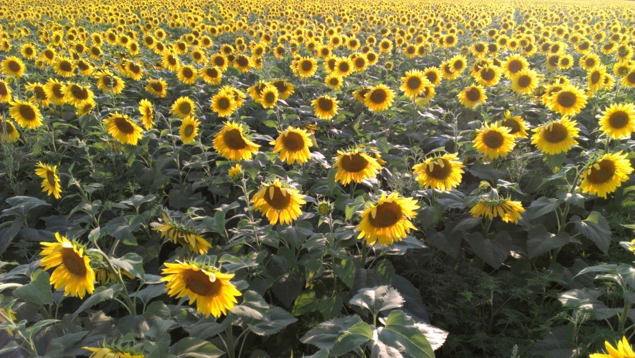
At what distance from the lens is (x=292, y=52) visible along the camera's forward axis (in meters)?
9.29

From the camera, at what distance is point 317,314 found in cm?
301

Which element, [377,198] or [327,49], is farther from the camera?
[327,49]

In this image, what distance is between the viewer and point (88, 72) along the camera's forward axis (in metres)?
6.64

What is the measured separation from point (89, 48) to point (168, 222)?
7.97 metres

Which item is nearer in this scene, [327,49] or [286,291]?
[286,291]

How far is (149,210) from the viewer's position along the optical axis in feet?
12.6

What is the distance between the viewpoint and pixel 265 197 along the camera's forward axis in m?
2.88

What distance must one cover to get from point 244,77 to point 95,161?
417 centimetres

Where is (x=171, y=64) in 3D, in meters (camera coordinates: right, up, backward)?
(-2.88, 2.26, -7.88)

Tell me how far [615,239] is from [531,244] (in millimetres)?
709

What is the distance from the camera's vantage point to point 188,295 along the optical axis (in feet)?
7.20

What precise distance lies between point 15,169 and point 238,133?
298cm

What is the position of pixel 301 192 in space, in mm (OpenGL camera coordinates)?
(-147, -117, -3584)

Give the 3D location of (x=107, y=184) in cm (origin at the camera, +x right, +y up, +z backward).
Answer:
(-244, -6, -464)

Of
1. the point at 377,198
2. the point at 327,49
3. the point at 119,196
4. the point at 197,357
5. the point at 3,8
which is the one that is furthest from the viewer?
the point at 3,8

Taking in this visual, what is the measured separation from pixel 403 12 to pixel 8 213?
687 inches

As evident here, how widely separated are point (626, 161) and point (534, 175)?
1257 mm

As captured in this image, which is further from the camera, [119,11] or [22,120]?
[119,11]

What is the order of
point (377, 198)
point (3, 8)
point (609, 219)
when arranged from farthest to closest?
point (3, 8) → point (609, 219) → point (377, 198)

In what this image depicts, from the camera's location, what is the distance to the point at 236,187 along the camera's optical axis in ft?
15.0

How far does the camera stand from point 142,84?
7719 mm

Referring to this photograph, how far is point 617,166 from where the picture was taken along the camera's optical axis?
3.00m
